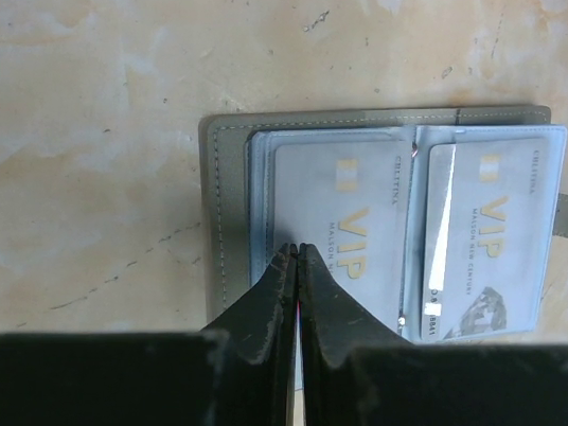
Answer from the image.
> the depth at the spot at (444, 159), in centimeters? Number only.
17.0
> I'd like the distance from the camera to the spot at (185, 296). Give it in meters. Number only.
0.151
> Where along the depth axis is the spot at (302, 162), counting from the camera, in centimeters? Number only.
14.4
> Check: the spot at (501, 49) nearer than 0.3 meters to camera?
Yes
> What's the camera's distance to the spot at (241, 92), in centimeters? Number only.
14.2
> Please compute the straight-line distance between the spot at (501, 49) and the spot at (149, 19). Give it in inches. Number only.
5.7
